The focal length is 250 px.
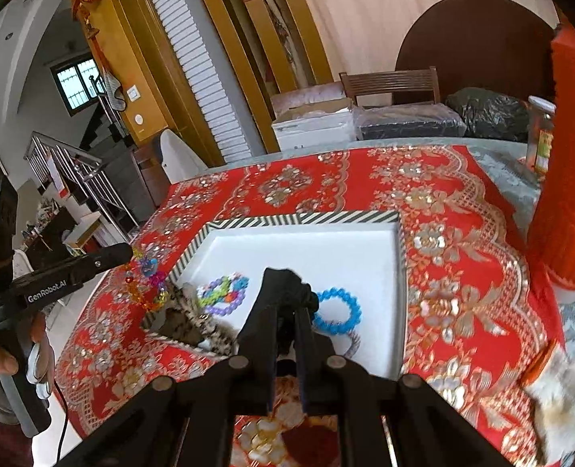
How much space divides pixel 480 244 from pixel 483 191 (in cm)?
14.4

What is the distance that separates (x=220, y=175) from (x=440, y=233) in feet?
1.947

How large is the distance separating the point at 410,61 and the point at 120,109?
60.53 inches

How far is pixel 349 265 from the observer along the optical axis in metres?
0.310

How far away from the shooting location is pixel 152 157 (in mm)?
1237

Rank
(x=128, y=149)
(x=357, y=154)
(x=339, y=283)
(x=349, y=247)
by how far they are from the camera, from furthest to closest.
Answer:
(x=128, y=149) → (x=357, y=154) → (x=349, y=247) → (x=339, y=283)

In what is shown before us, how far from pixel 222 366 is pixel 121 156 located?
154.17 inches

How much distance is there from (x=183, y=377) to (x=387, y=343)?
244 millimetres

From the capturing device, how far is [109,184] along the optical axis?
74.56 inches

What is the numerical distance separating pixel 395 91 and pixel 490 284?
2.769ft

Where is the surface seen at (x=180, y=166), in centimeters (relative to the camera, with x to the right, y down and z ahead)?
(-55.4, -35.7, 116.8)

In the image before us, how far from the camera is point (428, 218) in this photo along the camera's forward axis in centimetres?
33.2

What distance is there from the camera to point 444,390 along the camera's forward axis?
0.520ft

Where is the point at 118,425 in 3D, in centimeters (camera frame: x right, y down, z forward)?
(-4.6, 5.1, 3.9)

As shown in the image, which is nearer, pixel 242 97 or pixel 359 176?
pixel 359 176

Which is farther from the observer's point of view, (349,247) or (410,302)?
(349,247)

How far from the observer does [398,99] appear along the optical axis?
944 mm

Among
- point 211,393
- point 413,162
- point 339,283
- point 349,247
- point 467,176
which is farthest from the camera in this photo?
point 413,162

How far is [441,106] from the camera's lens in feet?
1.934

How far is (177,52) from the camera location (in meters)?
0.918

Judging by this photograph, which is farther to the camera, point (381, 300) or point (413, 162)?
point (413, 162)

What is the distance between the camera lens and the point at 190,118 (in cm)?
115.4

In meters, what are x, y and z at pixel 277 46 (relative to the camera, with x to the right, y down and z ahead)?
(-0.037, -0.830, 0.856)
